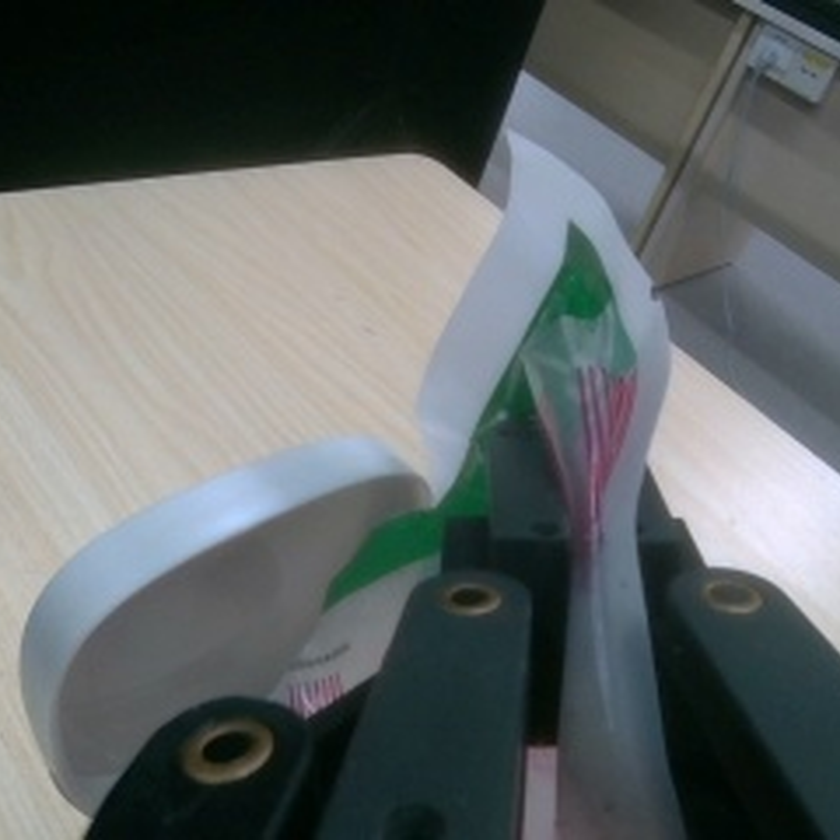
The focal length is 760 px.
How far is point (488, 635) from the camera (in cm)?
6.5
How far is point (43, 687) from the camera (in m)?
0.104
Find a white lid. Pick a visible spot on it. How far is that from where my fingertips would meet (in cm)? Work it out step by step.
Where the fingertips would meet: pixel (542, 464), depth ≈ 11.2 cm
White lid: pixel (169, 621), depth ≈ 11.2 cm
Forward = object depth - fingertip depth = 11.2 - 11.2 = 0.0 cm
Right of the fingertips ≈ -5.5 cm
Down from the fingertips ≈ 2.3 cm
Distance = √(forward² + right² + down²) = √(0.0² + (-5.5)² + 2.3²) = 6.0 cm
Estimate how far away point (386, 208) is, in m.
0.568
